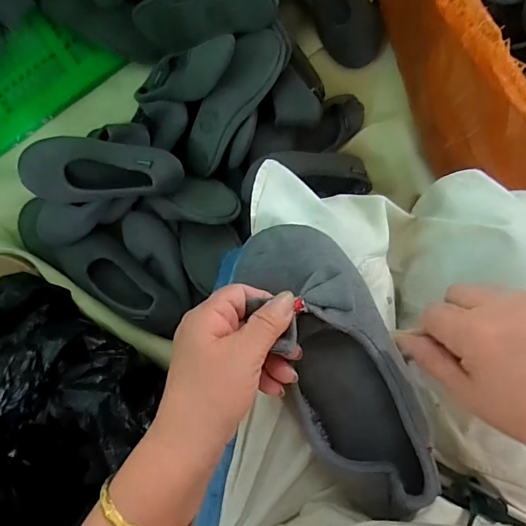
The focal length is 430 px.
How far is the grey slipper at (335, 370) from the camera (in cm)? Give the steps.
Edge pixels: (271, 226), (412, 517)
True size parallel to the image plane ~ 23.6 cm
Size in the image = sqrt((412 - 271)**2 + (517 - 226)**2) = 323 px
Distance from the camera = focal length * true size / size in the image = 430 * 23.6 / 323 = 31.4 cm
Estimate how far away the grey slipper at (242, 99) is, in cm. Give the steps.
Edge pixels: (276, 27), (192, 170)
True size parallel to the image plane ~ 25.6 cm
Size in the image = sqrt((276 - 192)**2 + (170 - 27)**2) = 166 px
Distance from the camera = focal length * true size / size in the image = 430 * 25.6 / 166 = 66.3 cm
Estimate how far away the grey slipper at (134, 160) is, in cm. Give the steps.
Edge pixels: (18, 169), (183, 169)
True size parallel to the image plane ~ 24.8 cm
Size in the image = 183 - 18 = 165 px
Distance from the camera = focal length * true size / size in the image = 430 * 24.8 / 165 = 64.6 cm
